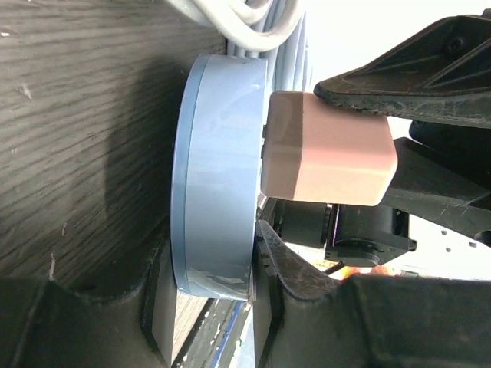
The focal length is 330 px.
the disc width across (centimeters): 2.7
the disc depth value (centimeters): 10.4
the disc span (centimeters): 9.1
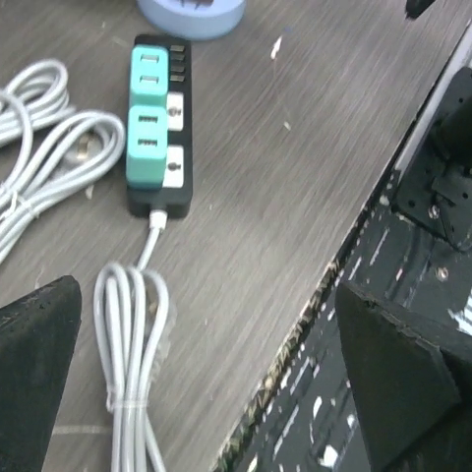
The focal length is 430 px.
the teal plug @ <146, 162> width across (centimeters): 2.5
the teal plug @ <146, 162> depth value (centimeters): 27.4
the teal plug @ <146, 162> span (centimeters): 5.5
